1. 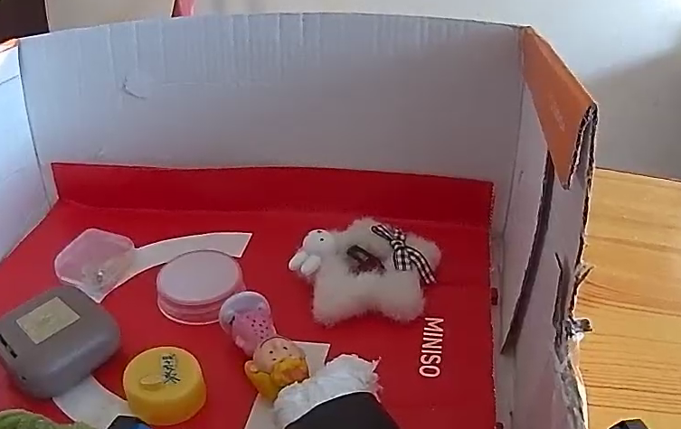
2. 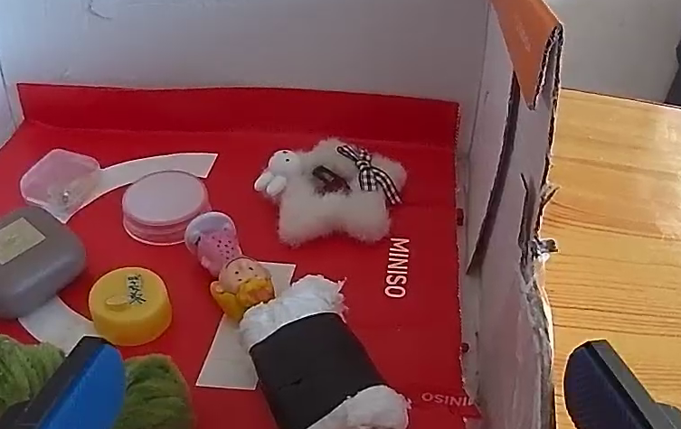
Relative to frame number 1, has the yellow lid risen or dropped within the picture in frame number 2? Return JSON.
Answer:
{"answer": "risen"}
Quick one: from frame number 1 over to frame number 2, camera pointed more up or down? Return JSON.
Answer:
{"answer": "down"}
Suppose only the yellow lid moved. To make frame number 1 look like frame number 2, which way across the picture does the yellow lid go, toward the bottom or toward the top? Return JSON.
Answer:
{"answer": "toward the top"}
